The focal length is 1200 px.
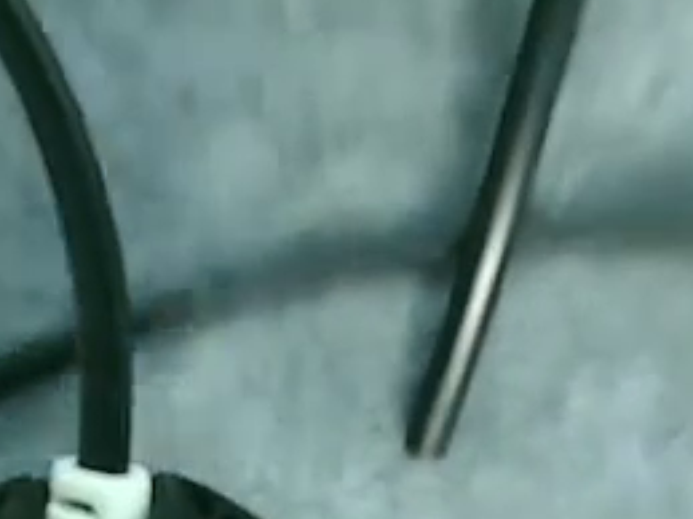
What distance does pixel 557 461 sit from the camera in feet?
0.492

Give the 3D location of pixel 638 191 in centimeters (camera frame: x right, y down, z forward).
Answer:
(3.3, -0.8, 14.4)

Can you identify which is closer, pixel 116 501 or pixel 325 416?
pixel 116 501

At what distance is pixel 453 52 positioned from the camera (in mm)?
139

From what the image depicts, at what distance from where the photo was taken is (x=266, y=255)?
142 millimetres

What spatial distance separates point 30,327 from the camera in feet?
0.463

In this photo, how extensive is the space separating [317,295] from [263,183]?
0.59 inches

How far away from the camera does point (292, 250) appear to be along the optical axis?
0.142 m

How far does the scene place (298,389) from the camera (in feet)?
0.478

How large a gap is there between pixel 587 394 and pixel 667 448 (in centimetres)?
1.2

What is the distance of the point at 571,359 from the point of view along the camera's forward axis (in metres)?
0.148

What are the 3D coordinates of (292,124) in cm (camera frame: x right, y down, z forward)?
(-0.6, -1.6, 13.9)

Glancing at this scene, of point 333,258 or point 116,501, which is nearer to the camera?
point 116,501

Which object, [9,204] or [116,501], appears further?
[9,204]

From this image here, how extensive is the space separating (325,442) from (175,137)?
4.1 centimetres

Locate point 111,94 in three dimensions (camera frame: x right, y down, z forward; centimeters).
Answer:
(-2.7, -1.9, 13.7)

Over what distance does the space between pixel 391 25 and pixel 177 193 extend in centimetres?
3.1

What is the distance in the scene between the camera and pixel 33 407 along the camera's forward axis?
0.470ft

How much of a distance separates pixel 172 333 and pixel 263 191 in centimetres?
2.0

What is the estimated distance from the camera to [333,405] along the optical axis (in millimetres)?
146

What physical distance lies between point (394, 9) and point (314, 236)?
0.027 meters
